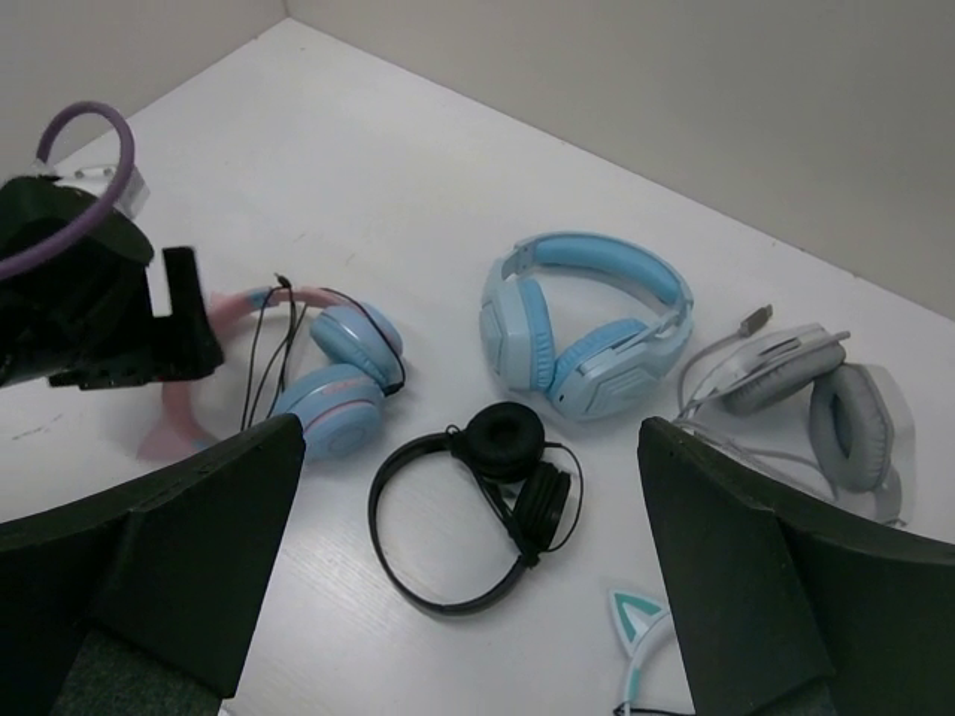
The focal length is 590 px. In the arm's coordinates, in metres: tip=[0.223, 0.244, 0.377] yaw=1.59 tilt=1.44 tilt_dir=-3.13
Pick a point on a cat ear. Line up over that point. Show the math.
Cat ear: at (634, 610)
Going straight down, the gripper lands at: (466, 628)
Gap right in the image ≈ 0.130 m
Gap up in the image ≈ 0.012 m
Image right, in the arm's axes = (cos(yaw), sin(yaw)) = (cos(1.59), sin(1.59)) = (-0.019, 1.000)
Image up, in the arm's axes = (-sin(yaw), cos(yaw)) = (-1.000, -0.019)
Move = gap right × image right + gap up × image up = 0.130 × (-0.019, 1.000) + 0.012 × (-1.000, -0.019) = (-0.014, 0.130) m
Goal = tip + move = (0.223, 0.244) + (-0.014, 0.130) = (0.209, 0.374) m
Distance to move = √((-0.014)² + 0.130²) = 0.131 m
Lined up to begin with (within 0.02 m)? 0.131 ≥ 0.02, so no
